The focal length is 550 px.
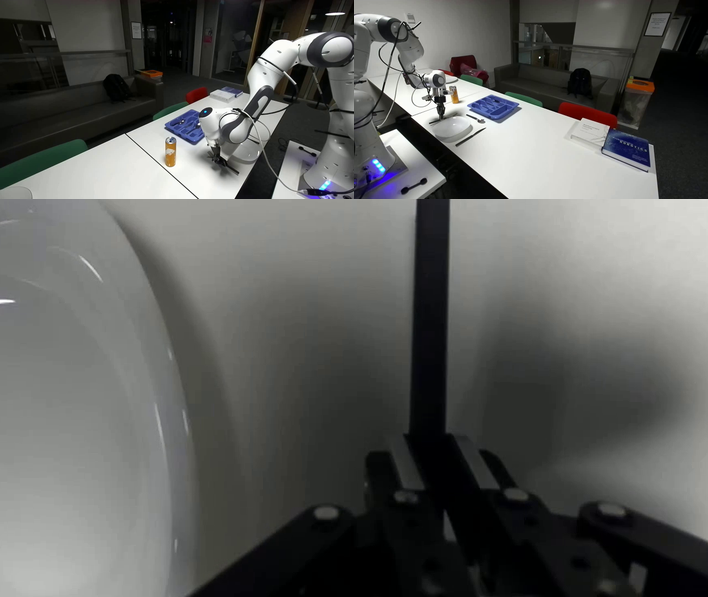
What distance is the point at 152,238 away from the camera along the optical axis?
0.202 m

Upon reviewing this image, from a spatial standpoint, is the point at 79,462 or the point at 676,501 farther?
the point at 79,462

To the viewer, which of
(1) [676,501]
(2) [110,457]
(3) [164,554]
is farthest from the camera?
(2) [110,457]

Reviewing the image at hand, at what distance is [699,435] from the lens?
160mm

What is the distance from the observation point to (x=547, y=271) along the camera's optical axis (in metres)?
0.167

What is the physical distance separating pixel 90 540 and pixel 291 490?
9.0cm

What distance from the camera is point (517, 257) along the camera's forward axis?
16.9cm

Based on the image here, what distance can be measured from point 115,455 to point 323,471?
0.084 meters

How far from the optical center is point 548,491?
17.1 cm

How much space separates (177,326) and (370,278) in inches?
2.94

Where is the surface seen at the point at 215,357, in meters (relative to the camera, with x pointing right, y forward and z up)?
(-0.050, 0.199, 0.015)

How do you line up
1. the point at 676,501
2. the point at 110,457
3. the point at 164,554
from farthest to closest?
the point at 110,457 → the point at 164,554 → the point at 676,501

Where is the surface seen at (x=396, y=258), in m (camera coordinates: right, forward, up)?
(0.013, 0.179, 0.044)

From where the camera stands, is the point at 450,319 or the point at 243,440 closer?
the point at 450,319

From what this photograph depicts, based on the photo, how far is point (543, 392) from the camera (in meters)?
0.170

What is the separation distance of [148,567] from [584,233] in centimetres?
18.1

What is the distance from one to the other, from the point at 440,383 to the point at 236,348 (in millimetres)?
74

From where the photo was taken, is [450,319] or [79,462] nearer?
[450,319]

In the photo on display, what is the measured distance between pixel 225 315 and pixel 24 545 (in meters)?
0.135

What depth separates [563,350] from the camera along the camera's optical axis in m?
0.168

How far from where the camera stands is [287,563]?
10.3 centimetres

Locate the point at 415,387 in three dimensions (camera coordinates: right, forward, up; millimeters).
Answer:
(18, 169, 3)

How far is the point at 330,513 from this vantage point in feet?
0.394
